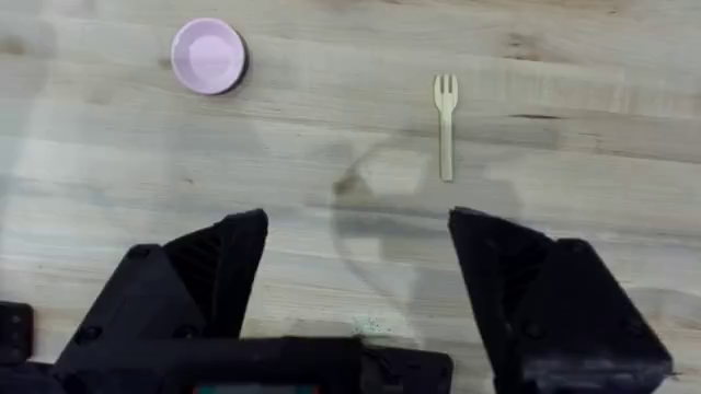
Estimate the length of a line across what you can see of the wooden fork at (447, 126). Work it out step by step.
Physical size ≈ 11.4 cm
Endpoints: (444, 74), (452, 180)
Apparent size = √((452 − 444)² + (180 − 74)²) = 106 px
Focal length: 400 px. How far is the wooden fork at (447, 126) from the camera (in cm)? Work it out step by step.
Distance from the camera = focal length × physical size / apparent size = 400 × 11.4 / 106 = 43.0 cm
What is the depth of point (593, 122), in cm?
42.9
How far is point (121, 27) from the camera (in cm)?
43.7
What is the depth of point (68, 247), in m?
0.465
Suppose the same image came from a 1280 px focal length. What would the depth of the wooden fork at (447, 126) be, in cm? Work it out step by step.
Distance from the camera = focal length × physical size / apparent size = 1280 × 11.4 / 106 = 137.7 cm
